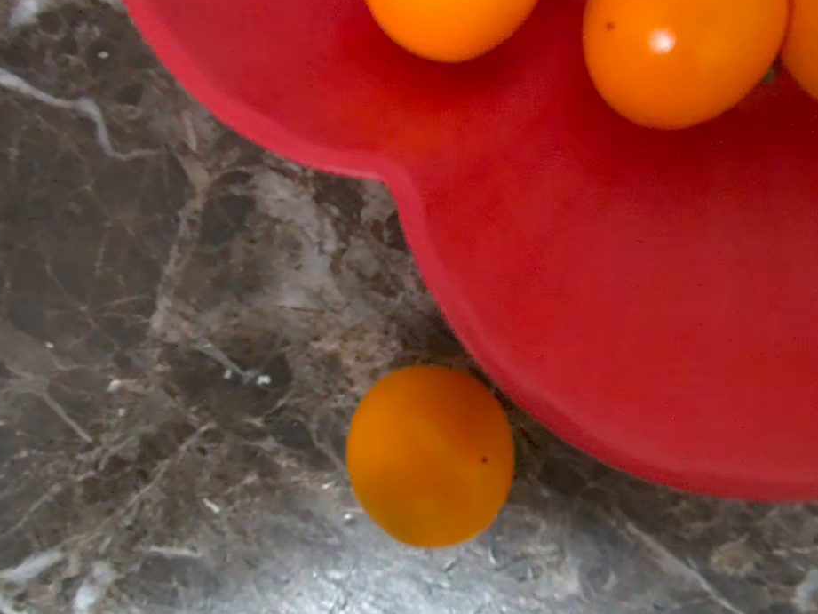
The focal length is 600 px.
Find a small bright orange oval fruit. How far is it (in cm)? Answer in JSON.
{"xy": [432, 431], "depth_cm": 10.8}
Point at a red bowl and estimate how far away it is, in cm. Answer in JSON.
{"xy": [781, 302], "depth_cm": 8.7}
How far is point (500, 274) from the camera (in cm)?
8.6
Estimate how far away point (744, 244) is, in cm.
9.5
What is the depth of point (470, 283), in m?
0.084
